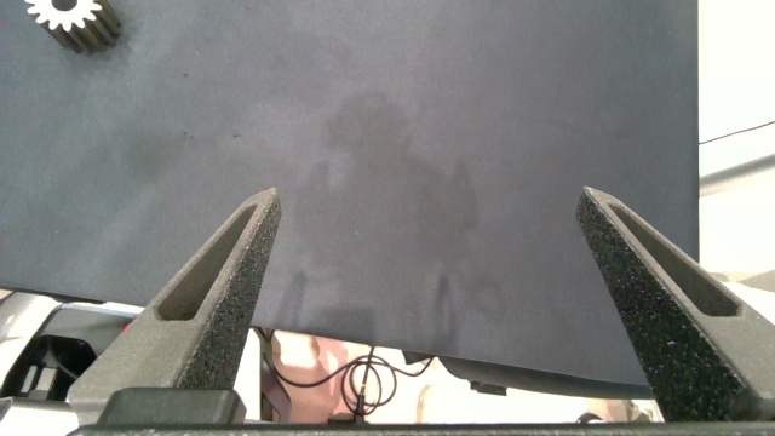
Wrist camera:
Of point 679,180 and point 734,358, point 679,180 is lower.
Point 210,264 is 0.180 m above the table.
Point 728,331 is 0.215 m above the table.
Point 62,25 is 0.024 m above the table.
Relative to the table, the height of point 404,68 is 0.000 m.
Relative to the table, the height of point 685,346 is 0.210 m.
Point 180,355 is 0.200 m above the table.
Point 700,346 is 0.214 m above the table.
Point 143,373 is 0.202 m above the table.
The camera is 0.278 m above the table.
